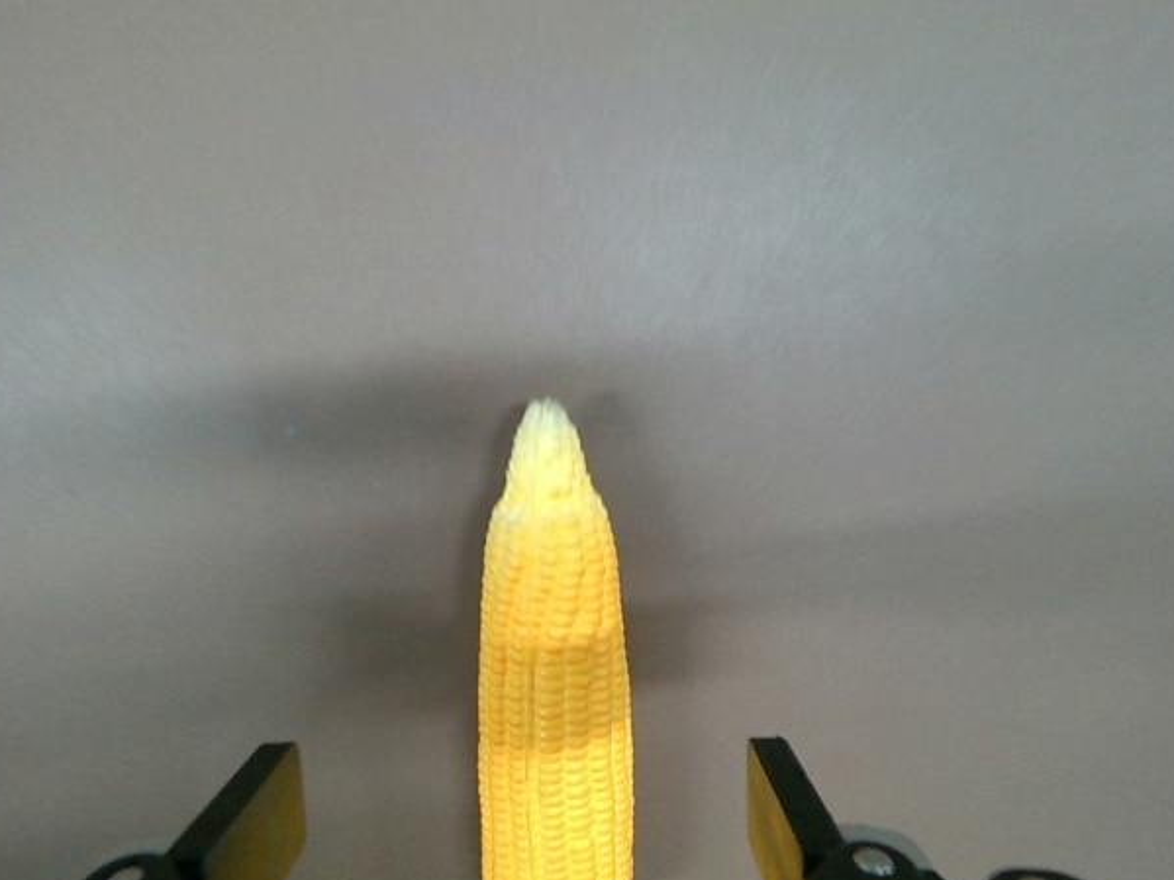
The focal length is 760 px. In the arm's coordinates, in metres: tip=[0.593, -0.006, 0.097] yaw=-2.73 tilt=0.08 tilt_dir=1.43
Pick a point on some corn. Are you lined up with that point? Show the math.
Corn: at (553, 694)
Spot straight below the gripper: (544, 650)
Gap right in the picture ≈ 0.003 m
Gap up in the picture ≈ -0.014 m
Picture right, in the arm's axes = (cos(yaw), sin(yaw)) = (cos(-2.73), sin(-2.73)) = (-0.916, -0.400)
Picture up, in the arm's axes = (-sin(yaw), cos(yaw)) = (0.400, -0.916)
Move = gap right × picture right + gap up × picture up = 0.003 × (-0.916, -0.400) + (-0.014) × (0.400, -0.916) = (-0.008, 0.012) m
Target = tip + move = (0.593, -0.006) + (-0.008, 0.012) = (0.585, 0.006) m
Length of the move = √((-0.008)² + 0.012²) = 0.014 m
Lined up (within 0.02 m)? 0.014 < 0.02, so yes
